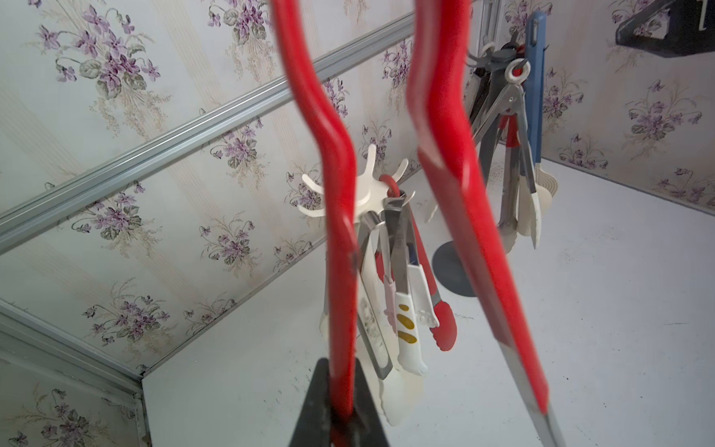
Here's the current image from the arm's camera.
Can you tell if point <652, 182> is more than 580 mm away from the camera? Return a boolean.
true

Distance of point <644, 227> from the lens (millimeters)? Just the number.
623

Estimate depth: point <219, 342>. Report lengths in millimeters. Just the number.
586

Compare the depth of point <122, 299> and point <475, 287>. Which is farther?
point <122, 299>

